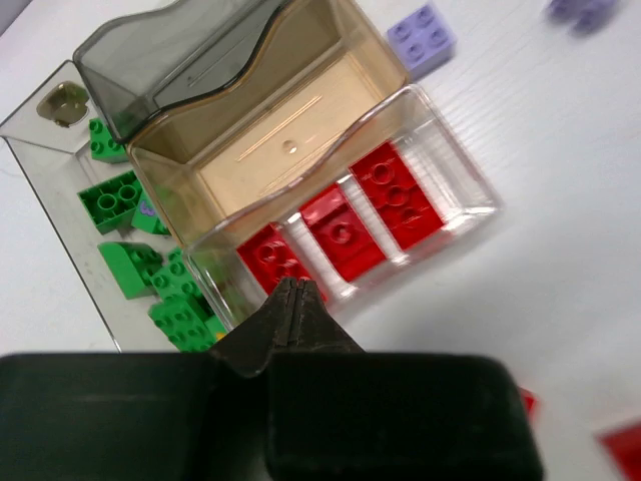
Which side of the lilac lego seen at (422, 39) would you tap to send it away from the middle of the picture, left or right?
Left.
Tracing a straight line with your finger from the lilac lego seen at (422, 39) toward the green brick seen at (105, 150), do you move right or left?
Left.
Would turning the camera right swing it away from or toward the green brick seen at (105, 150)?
Away from.
